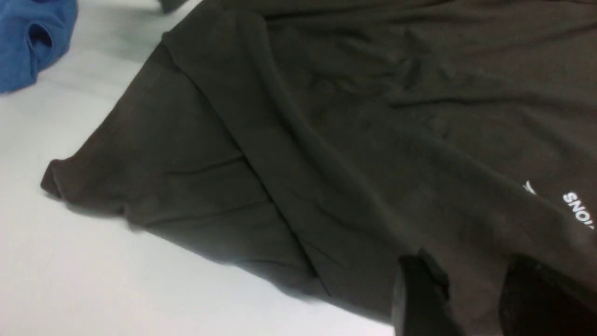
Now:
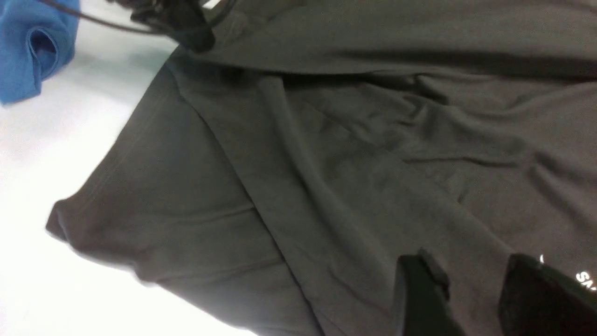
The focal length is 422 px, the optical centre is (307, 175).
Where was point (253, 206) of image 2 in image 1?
[242, 154]
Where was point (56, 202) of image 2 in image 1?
[51, 161]
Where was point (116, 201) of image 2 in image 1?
[110, 159]
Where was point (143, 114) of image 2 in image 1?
[140, 84]
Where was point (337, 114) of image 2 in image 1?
[324, 71]
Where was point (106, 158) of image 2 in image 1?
[102, 124]
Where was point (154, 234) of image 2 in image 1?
[145, 185]
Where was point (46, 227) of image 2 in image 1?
[41, 185]
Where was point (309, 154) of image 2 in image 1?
[297, 106]
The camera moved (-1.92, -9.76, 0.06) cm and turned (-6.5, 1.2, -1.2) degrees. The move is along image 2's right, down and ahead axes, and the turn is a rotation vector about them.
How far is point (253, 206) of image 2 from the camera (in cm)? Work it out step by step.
Match in image 1: (242, 154)
Lens distortion: small
Corrected for the turn = (242, 154) rotated by (6.5, -1.2, 1.2) degrees = (233, 104)
Parallax in y = 104 - 206 = -102 px
Pixels from centre = 104 - 175 = -71 px
Depth = (focal length * move down - pixels from centre * move ahead) / parallax = (422 * (-9.76) - (-71) * 0.06) / (-102) = (-4118.72 - (-4.26)) / (-102) = -4114.46 / (-102) = 40.3 cm
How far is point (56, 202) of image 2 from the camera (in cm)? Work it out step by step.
Match in image 1: (51, 161)
Lens distortion: small
Corrected for the turn = (51, 161) rotated by (6.5, -1.2, 1.2) degrees = (37, 107)
Parallax in y = 107 - 202 = -95 px
Pixels from centre = 107 - 175 = -68 px
Depth = (focal length * move down - pixels from centre * move ahead) / parallax = (422 * (-9.76) - (-68) * 0.06) / (-95) = (-4118.72 - (-4.08)) / (-95) = -4114.64 / (-95) = 43.3 cm
